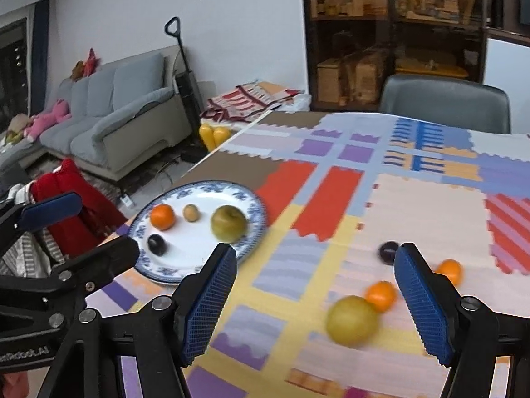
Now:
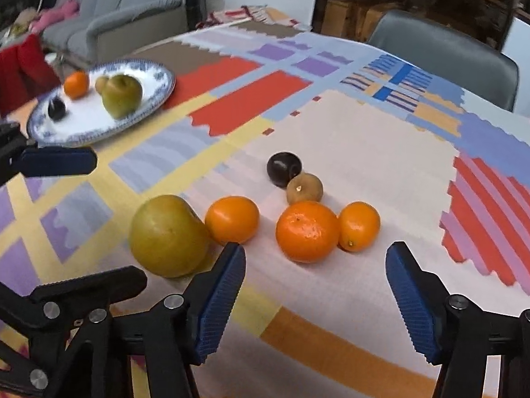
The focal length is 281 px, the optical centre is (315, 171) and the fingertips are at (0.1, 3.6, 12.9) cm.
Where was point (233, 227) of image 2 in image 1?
[387, 302]
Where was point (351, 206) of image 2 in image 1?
[443, 263]
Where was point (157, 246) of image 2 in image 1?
[360, 329]
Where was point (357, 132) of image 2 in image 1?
[417, 206]
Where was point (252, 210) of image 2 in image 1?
[393, 287]
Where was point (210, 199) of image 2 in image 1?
[356, 289]
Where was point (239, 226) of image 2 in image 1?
[391, 300]
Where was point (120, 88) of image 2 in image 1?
[231, 220]
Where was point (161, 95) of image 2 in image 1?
[259, 215]
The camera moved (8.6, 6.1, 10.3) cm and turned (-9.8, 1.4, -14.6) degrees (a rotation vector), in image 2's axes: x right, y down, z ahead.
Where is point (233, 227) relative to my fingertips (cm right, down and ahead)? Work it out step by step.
In image 1: (387, 302)
Lens distortion: too large to triangulate
Depth by eye ≈ 16.3 cm
Right of the camera ≈ -5.0 cm
Down from the camera ≈ 3.4 cm
Offset = (right, down, depth) − fingertips = (-5.0, 3.4, 16.3) − (0.1, 3.6, 12.9) = (-5.1, -0.2, 3.4) cm
Is that point where the fingertips would close? no
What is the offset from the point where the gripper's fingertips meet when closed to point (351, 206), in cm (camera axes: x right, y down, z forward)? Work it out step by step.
In image 1: (443, 263)
Lens distortion: too large to triangulate
Depth by eye ≈ 18.7 cm
Right of the camera = (x − centre x) × depth / focal length = (351 − 315) × 18.7 / 281 = 2.4 cm
Down from the camera = (y − centre y) × depth / focal length = (206 − 171) × 18.7 / 281 = 2.3 cm
Offset = (right, down, depth) − fingertips = (2.4, 2.3, 18.7) − (0.1, 3.6, 12.9) = (2.3, -1.3, 5.8) cm
Is that point where the fingertips would close? no
